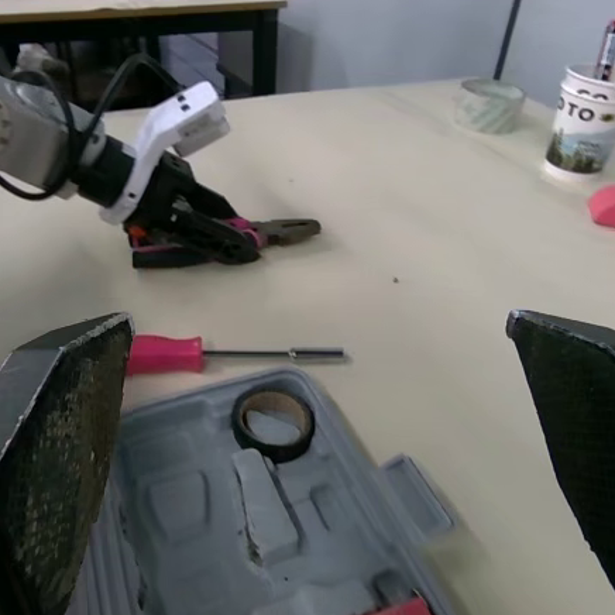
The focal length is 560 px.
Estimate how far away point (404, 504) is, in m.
0.258
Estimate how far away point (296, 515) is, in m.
0.263
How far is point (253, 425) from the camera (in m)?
0.297
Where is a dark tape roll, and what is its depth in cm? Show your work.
Pixel: (263, 399)
Endpoints: (235, 406), (310, 441)
Apparent size = √((310 − 235)² + (441 − 406)²) = 83 px
Physical size ≈ 4.4 cm
Depth = focal length × physical size / apparent size = 560 × 4.4 / 83 = 29.7 cm
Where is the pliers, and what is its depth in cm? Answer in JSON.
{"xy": [153, 254], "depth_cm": 41.3}
